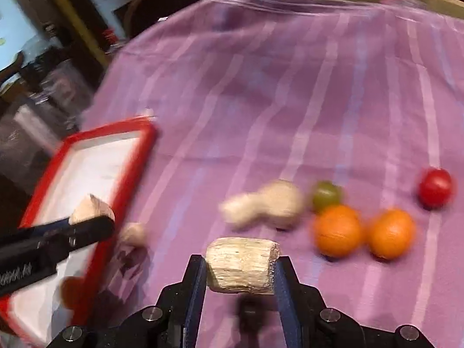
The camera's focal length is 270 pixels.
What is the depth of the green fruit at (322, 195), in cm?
19.6
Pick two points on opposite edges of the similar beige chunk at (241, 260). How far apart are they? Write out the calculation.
True size ≈ 2.7 cm
Endpoints: (240, 292), (243, 237)
Size in pixels = √((243 - 240)² + (292 - 237)²) = 55 px
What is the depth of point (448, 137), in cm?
18.8
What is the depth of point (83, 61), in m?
1.22
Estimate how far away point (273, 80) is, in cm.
31.0
